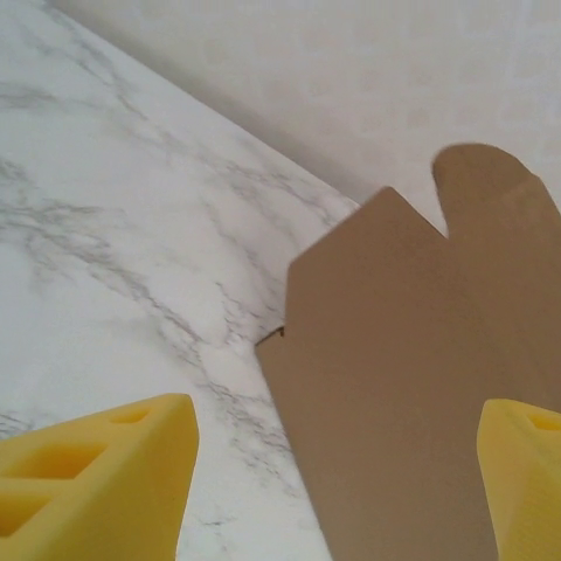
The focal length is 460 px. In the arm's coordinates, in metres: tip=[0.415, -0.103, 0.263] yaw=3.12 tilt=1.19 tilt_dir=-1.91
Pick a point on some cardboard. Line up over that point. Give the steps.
Cardboard: at (413, 324)
Where the gripper would land: (79, 507)
Gap right in the picture ≈ 0.116 m
Gap up in the picture ≈ 0.092 m
Picture right, in the arm's axes = (cos(yaw), sin(yaw)) = (cos(3.12), sin(3.12)) = (-1.000, 0.022)
Picture up, in the arm's axes = (-sin(yaw), cos(yaw)) = (-0.022, -1.000)
Move = gap right × picture right + gap up × picture up = 0.116 × (-1.000, 0.022) + 0.092 × (-0.022, -1.000) = (-0.118, -0.089) m
New position = tip + move = (0.415, -0.103) + (-0.118, -0.089) = (0.297, -0.192) m
Distance to move = √((-0.118)² + (-0.089)²) = 0.148 m
Lined up before the move (within 0.02 m)? 0.148 ≥ 0.02, so no
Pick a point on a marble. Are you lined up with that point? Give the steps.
Marble: at (134, 228)
Where the gripper would land: (79, 507)
Gap right in the picture ≈ -0.016 m (measured parallel to the ground, though from here the point appears right of the landing spot)
Gap up in the picture ≈ 0.198 m
Picture right, in the arm's axes = (cos(yaw), sin(yaw)) = (cos(3.12), sin(3.12)) = (-1.000, 0.022)
Picture up, in the arm's axes = (-sin(yaw), cos(yaw)) = (-0.022, -1.000)
Move = gap right × picture right + gap up × picture up = -0.016 × (-1.000, 0.022) + 0.198 × (-0.022, -1.000) = (0.012, -0.198) m
New position = tip + move = (0.415, -0.103) + (0.012, -0.198) = (0.427, -0.301) m
Distance to move = √(0.012² + (-0.198)²) = 0.198 m
Lined up (within 0.02 m)? 0.198 ≥ 0.02, so no
